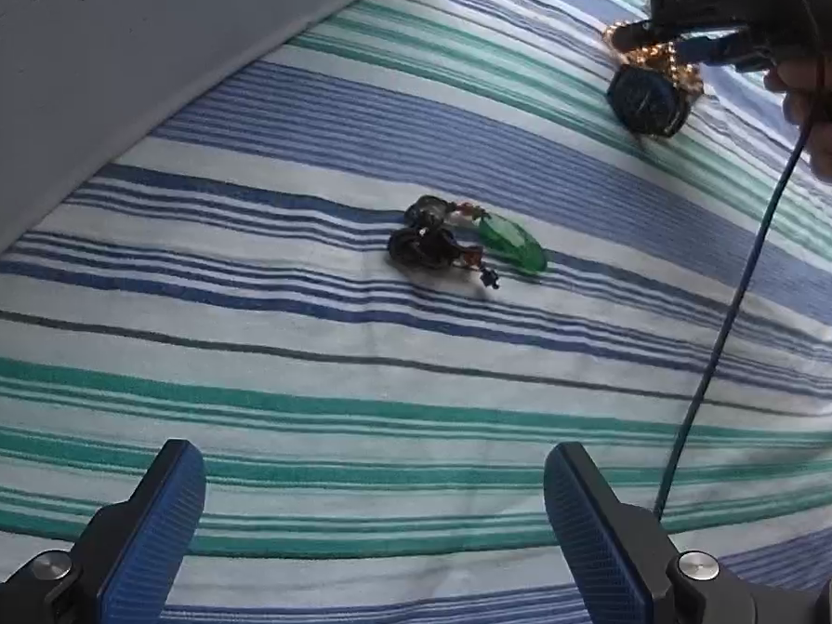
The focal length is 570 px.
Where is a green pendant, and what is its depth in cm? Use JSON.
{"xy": [507, 236], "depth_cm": 22.4}
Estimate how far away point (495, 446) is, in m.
0.19
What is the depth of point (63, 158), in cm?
15.3
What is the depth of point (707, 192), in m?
0.32
